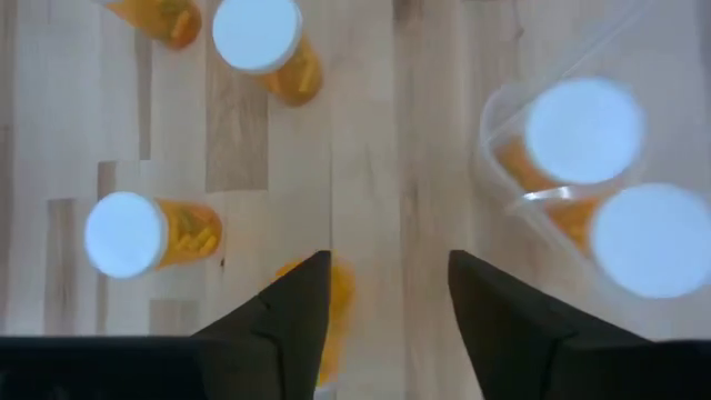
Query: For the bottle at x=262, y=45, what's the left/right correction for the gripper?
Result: That's 5.8 cm left.
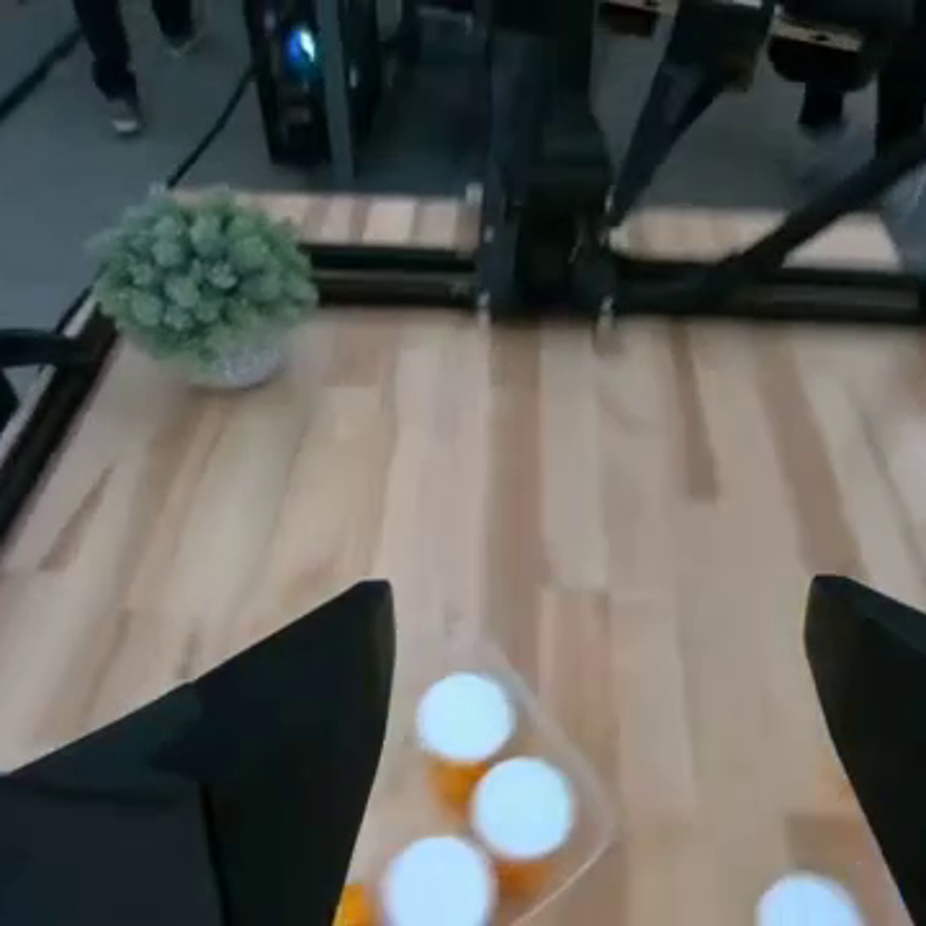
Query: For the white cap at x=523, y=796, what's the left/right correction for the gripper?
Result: That's 1.6 cm left.
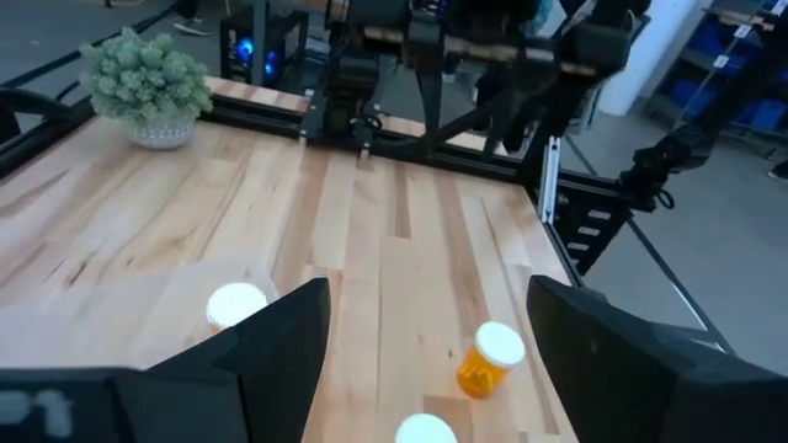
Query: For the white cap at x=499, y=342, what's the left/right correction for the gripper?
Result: That's 8.1 cm right.
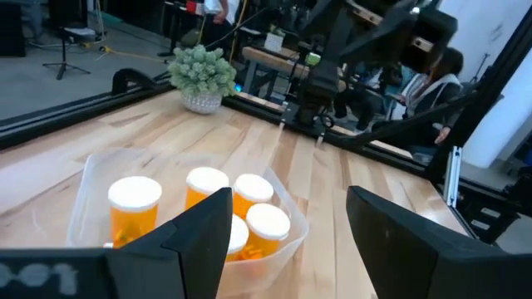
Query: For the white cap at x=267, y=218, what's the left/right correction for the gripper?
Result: That's 1.1 cm left.
